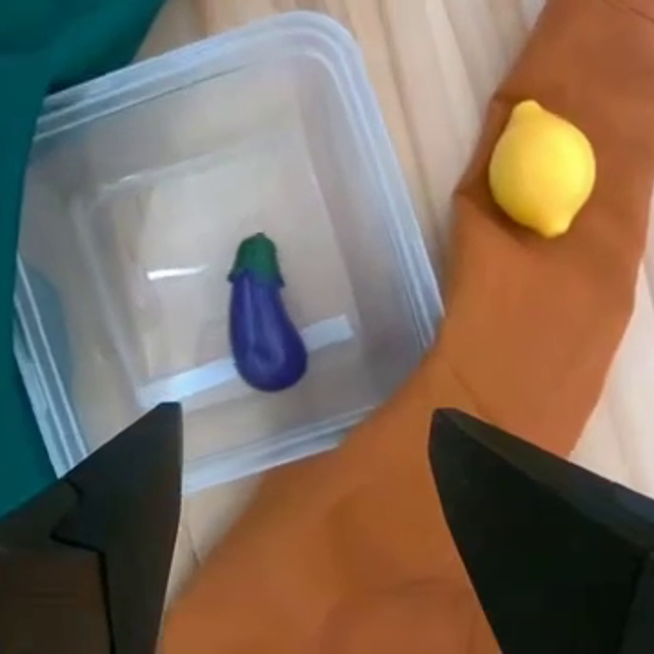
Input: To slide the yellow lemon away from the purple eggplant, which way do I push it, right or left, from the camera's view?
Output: right
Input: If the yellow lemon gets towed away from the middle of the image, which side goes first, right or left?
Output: right
